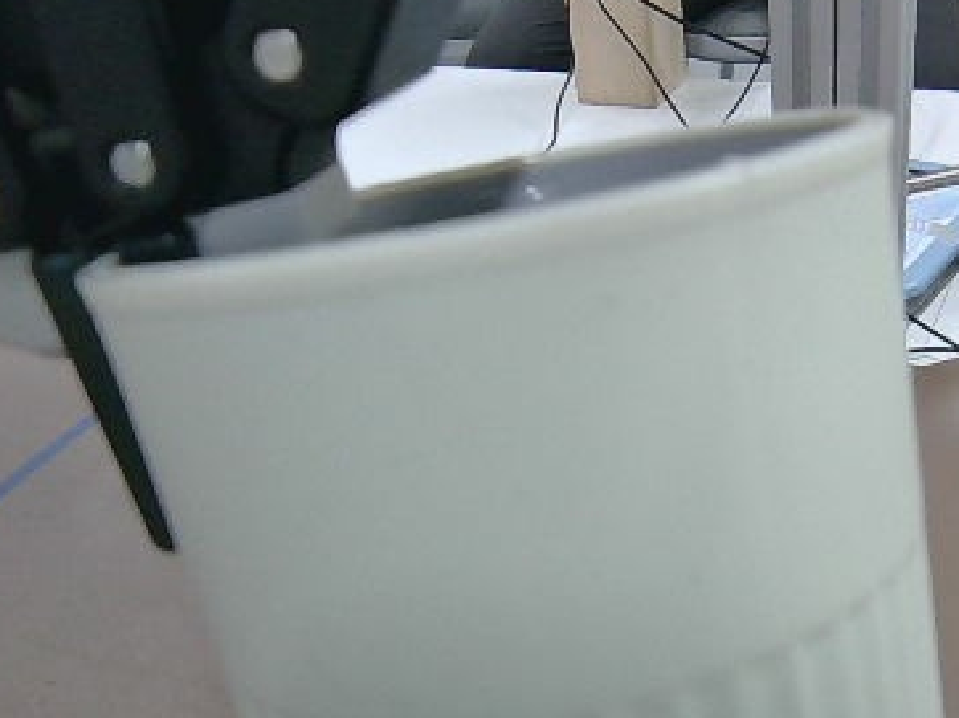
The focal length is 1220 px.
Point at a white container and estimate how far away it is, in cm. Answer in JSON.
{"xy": [539, 475], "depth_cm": 11.5}
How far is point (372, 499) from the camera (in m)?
0.12
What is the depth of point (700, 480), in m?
0.12
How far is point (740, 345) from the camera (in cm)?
11.8
